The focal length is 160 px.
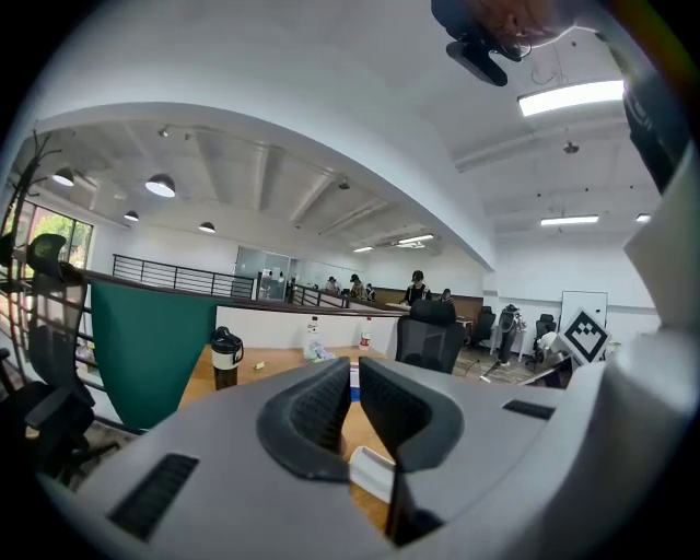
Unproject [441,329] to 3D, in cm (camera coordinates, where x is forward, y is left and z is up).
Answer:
(108.8, -67.6, -38.4)

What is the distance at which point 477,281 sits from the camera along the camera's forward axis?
3.83 metres

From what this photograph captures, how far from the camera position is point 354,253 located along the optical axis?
5.55 meters

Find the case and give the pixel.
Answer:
(372, 473)

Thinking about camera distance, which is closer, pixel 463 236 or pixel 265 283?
pixel 463 236

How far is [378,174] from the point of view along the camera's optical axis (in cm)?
126.7

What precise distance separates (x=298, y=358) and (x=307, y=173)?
374.9 cm

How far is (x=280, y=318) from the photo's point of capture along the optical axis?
0.82 m

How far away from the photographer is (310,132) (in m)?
0.93

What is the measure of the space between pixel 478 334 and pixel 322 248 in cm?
526.4

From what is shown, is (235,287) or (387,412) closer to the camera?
(387,412)

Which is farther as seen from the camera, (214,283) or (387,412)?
(214,283)

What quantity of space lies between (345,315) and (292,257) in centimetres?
485.2

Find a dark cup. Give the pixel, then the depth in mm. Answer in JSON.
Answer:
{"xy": [224, 358], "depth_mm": 367}

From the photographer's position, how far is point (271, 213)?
501.9cm

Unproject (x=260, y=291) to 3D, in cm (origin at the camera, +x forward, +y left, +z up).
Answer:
(497.9, 286.7, -45.3)

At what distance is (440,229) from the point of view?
2.01m

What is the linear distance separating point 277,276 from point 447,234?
494.1 centimetres

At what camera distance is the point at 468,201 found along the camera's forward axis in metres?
2.40
